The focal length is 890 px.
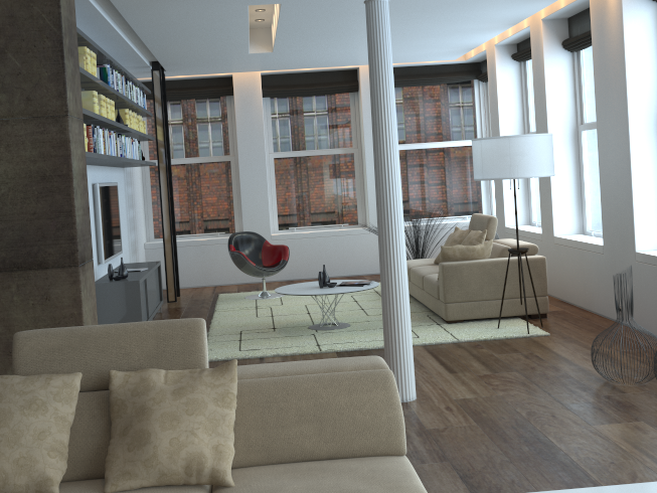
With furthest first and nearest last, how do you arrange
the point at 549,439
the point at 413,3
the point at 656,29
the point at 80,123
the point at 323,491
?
the point at 413,3
the point at 656,29
the point at 80,123
the point at 549,439
the point at 323,491

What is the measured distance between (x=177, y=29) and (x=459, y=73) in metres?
5.67

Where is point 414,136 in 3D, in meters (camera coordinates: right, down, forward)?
(1.27, -1.64, 13.23)

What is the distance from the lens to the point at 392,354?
230 inches

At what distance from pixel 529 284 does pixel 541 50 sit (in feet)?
8.84

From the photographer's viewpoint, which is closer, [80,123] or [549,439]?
[549,439]

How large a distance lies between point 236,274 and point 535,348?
20.7 feet

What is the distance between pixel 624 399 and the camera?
5603 millimetres

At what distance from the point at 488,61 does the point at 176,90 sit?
4.42 metres

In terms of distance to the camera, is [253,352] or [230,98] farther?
[230,98]

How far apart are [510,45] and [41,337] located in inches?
353

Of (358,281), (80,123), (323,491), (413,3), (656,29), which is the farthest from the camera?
(358,281)

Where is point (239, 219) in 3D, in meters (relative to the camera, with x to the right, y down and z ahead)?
(-1.30, -0.39, 13.06)

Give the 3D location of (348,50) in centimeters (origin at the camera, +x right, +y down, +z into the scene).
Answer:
(25, -241, 1089)

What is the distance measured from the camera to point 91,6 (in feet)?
23.5

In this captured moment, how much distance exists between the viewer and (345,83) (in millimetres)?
12935

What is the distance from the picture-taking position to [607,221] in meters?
8.19

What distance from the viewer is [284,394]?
3619 mm

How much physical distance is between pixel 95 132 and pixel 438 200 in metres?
7.07

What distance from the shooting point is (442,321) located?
8.65 meters

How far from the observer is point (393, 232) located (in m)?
5.77

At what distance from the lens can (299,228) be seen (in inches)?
518

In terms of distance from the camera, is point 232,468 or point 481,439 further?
point 481,439
